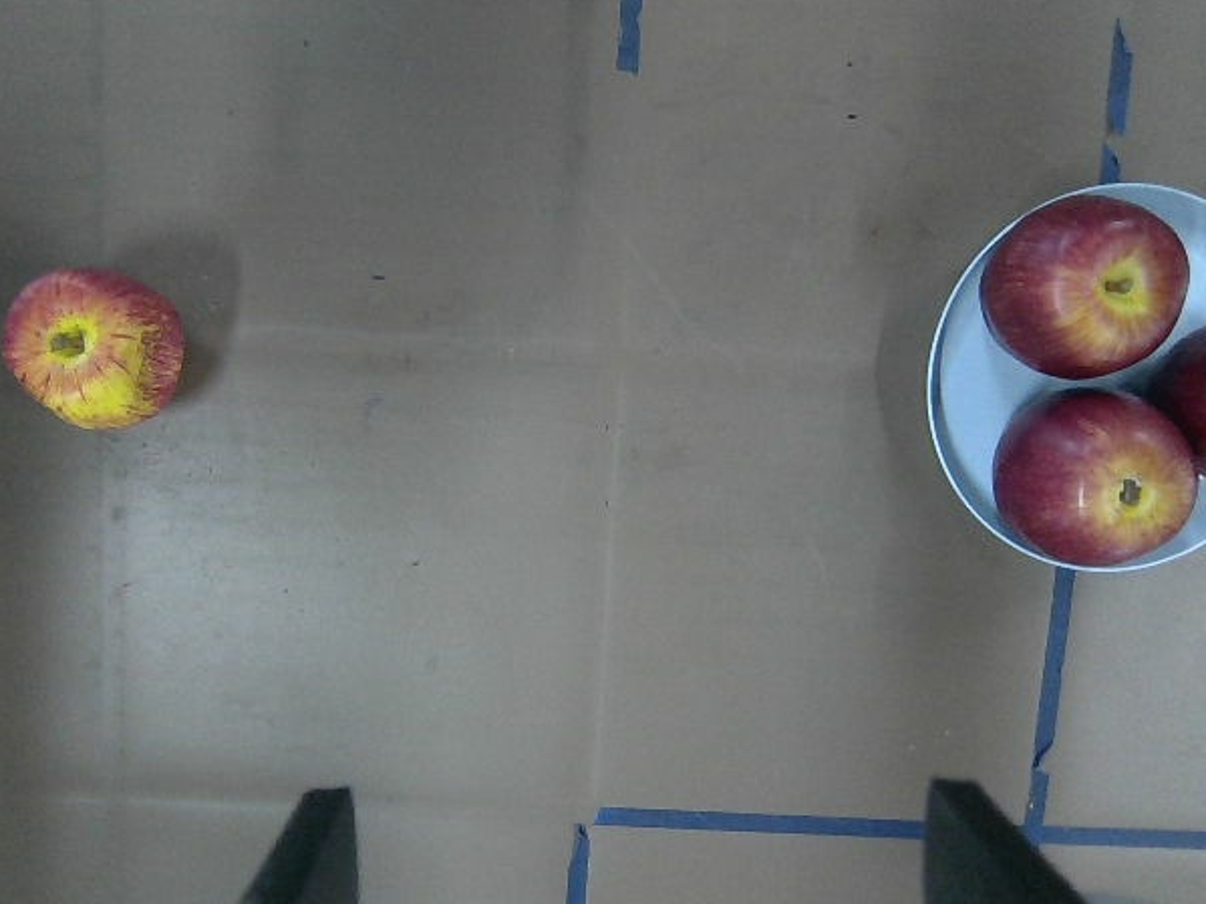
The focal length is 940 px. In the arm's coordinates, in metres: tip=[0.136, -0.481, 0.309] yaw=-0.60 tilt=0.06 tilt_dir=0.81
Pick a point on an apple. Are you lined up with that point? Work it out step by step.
Apple: pixel (1082, 288)
Where the gripper would land: (586, 552)
Error right in the picture ≈ 0.205 m
Error up in the picture ≈ 0.115 m
Picture right, in the arm's axes = (cos(yaw), sin(yaw)) = (cos(-0.60), sin(-0.60)) = (0.825, -0.565)
Picture up, in the arm's axes = (-sin(yaw), cos(yaw)) = (0.565, 0.825)
Move = error right * picture right + error up * picture up = 0.205 * (0.825, -0.565) + 0.115 * (0.565, 0.825) = (0.234, -0.021) m
Goal = tip + move = (0.136, -0.481) + (0.234, -0.021) = (0.370, -0.502) m
Distance to move = sqrt(0.234^2 + (-0.021)^2) = 0.235 m
Lined up (within 0.02 m)? 0.235 >= 0.02, so no
